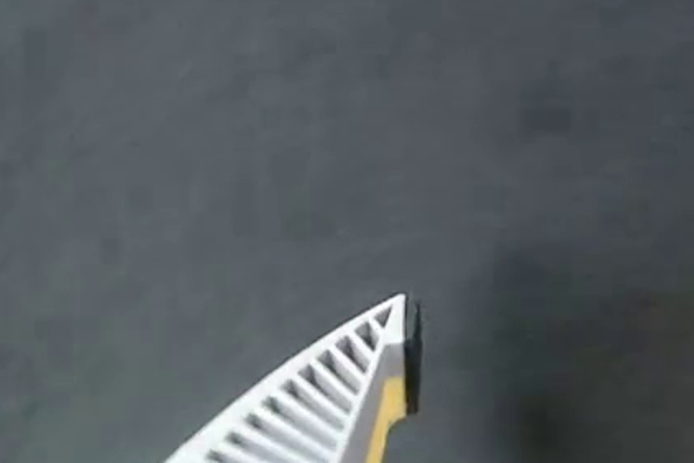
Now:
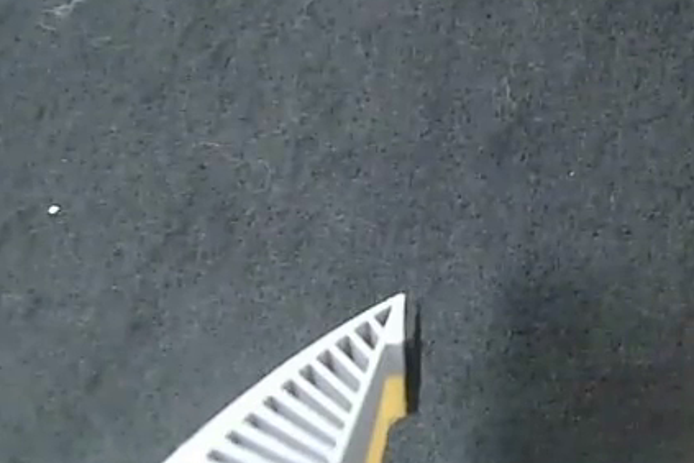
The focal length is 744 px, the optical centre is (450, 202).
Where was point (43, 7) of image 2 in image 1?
out of view
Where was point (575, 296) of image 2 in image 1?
hidden
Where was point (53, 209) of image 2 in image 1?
out of view
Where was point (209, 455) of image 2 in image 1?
on the gripper
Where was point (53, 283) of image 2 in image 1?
out of view
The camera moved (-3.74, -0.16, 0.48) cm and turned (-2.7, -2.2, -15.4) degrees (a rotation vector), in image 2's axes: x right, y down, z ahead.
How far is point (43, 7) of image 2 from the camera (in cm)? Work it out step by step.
Same point in image 1: out of view, so can't triangulate
Depth: about 18.4 cm
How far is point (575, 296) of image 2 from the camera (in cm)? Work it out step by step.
Same point in image 1: hidden, so can't triangulate
Depth: about 14.8 cm
